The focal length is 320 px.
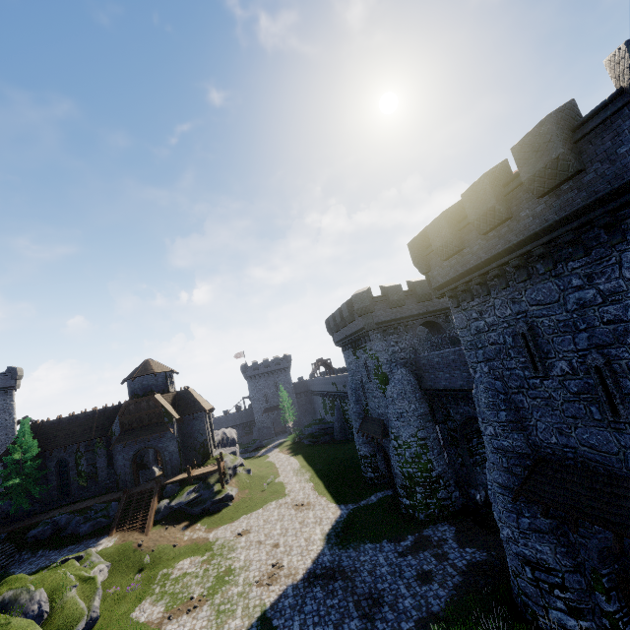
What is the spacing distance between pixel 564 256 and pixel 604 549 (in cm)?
1018

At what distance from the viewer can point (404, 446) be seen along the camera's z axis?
76.8ft

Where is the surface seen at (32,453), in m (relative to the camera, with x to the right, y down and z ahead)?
(-28.76, 14.10, 32.12)

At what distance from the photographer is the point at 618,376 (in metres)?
9.19

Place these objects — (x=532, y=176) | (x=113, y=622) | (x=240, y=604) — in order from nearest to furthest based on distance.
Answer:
(x=532, y=176), (x=240, y=604), (x=113, y=622)

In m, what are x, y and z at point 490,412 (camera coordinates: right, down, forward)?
(7.72, 4.30, 13.84)

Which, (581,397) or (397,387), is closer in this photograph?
(581,397)

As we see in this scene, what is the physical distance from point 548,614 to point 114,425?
3798 centimetres

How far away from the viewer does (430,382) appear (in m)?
24.0

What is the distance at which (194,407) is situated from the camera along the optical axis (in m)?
39.0

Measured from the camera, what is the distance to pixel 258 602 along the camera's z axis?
17078 millimetres

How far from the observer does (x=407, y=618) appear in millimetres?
14305

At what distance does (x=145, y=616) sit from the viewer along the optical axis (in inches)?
717

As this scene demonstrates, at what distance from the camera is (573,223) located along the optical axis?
9188 millimetres

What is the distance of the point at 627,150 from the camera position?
7.63m

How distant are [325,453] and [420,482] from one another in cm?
2475

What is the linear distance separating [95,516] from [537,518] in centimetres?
3464

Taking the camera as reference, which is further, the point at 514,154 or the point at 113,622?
the point at 113,622

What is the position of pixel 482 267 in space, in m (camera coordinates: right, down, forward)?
(6.82, -1.94, 12.80)

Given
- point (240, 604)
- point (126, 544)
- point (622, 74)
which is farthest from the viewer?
point (126, 544)

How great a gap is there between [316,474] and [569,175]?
118 feet

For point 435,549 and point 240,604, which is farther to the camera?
point 435,549

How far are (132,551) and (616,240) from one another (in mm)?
34421
